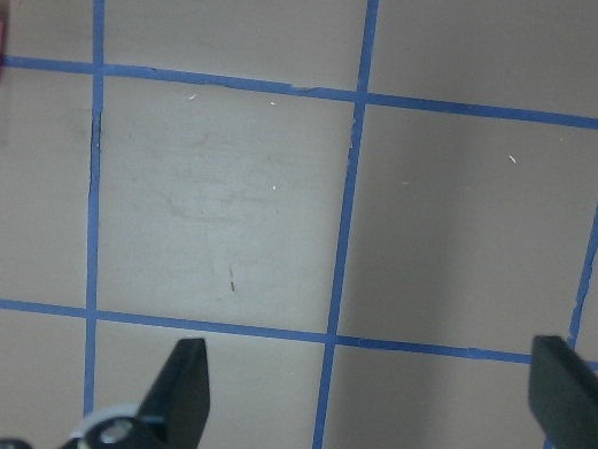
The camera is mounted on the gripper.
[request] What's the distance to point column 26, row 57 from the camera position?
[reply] 492 millimetres.
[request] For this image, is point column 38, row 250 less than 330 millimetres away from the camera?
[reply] Nope.
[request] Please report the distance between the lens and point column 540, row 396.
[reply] 135 millimetres.
